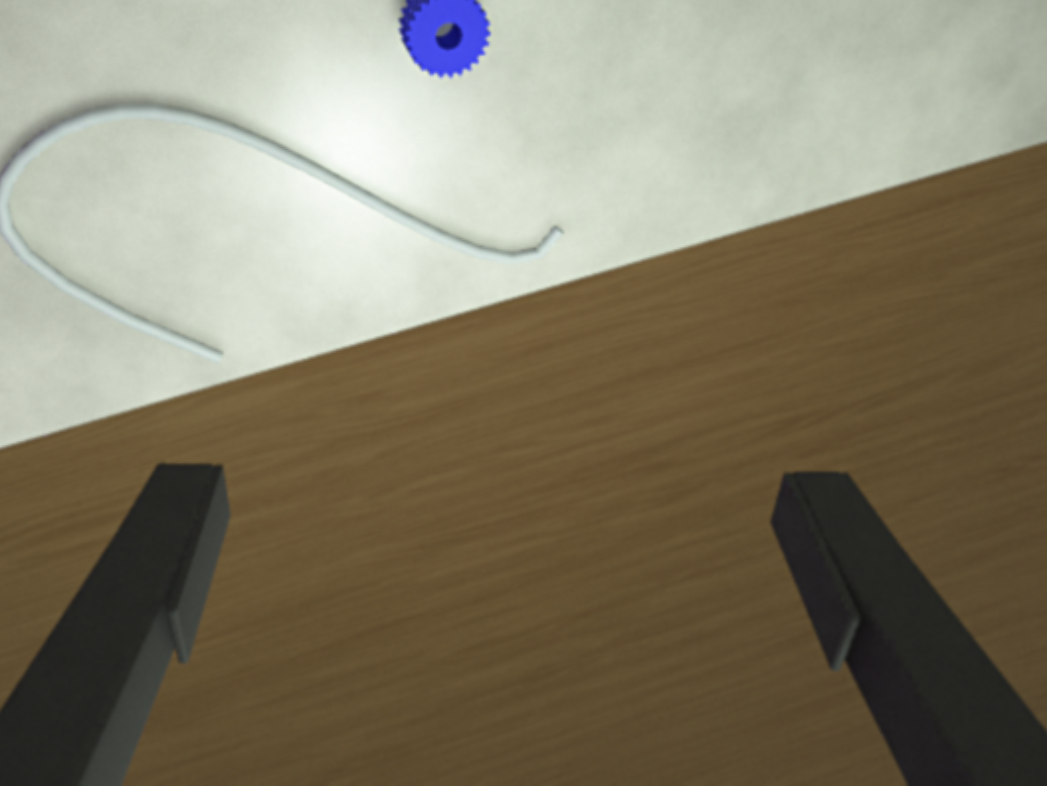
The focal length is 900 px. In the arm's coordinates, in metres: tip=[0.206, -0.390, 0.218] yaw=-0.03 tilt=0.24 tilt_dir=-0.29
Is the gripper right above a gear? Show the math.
Gear: at (456, 40)
Spot straight below the gripper: (316, 3)
Offset right in the image ≈ 0.054 m
Offset up in the image ≈ -0.014 m
Image right, in the arm's axes = (cos(yaw), sin(yaw)) = (cos(-0.03), sin(-0.03)) = (1.000, -0.030)
Image up, in the arm's axes = (-sin(yaw), cos(yaw)) = (0.030, 1.000)
Move = offset right × image right + offset up × image up = 0.054 × (1.000, -0.030) + (-0.014) × (0.030, 1.000) = (0.054, -0.016) m
New position = tip + move = (0.206, -0.390) + (0.054, -0.016) = (0.260, -0.406) m
Distance to move = √(0.054² + (-0.016)²) = 0.056 m
Lined up (within 0.02 m)? 0.056 ≥ 0.02, so no
